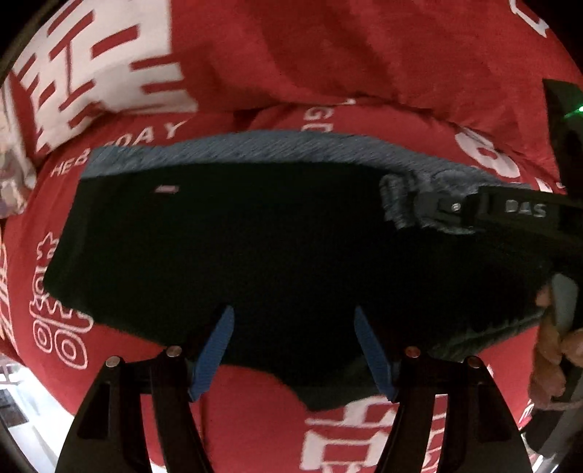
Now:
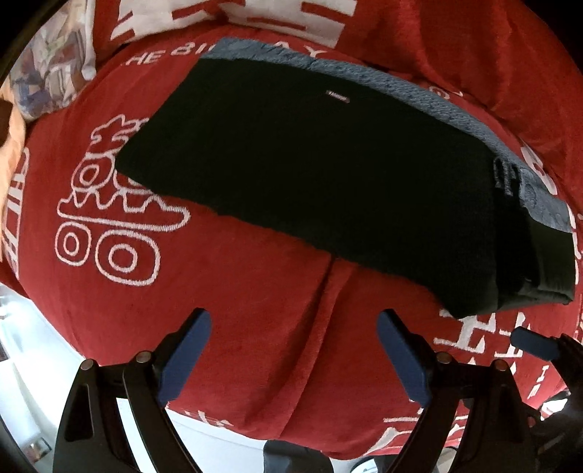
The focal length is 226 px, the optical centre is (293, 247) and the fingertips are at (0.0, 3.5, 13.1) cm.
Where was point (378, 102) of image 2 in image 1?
[214, 171]
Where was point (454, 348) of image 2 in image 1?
[341, 427]
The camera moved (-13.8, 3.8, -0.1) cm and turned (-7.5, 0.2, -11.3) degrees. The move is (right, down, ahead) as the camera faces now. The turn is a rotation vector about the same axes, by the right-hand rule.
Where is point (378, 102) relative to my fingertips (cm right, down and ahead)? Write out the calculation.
Match in image 1: (214, 171)
Lens distortion: too large to triangulate
Depth ≈ 16.4 cm
Right of the camera ≈ 7.8 cm
Down from the camera ≈ -13.3 cm
From the fingertips = (right, down, depth) - fingertips = (7.8, -13.3, 16.4) - (0.0, 3.5, 13.1) = (7.8, -16.8, 3.3) cm
Between the fingers? no
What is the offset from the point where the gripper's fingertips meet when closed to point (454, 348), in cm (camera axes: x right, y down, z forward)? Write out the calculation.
Match in image 1: (341, 427)
Lens distortion: too large to triangulate
Depth ≈ 15.3 cm
Right of the camera ≈ 14.8 cm
Down from the camera ≈ 9.3 cm
From the fingertips = (right, down, depth) - fingertips = (14.8, 9.3, 15.3) - (0.0, 3.5, 13.1) = (14.8, 5.8, 2.2) cm
Between the fingers? no
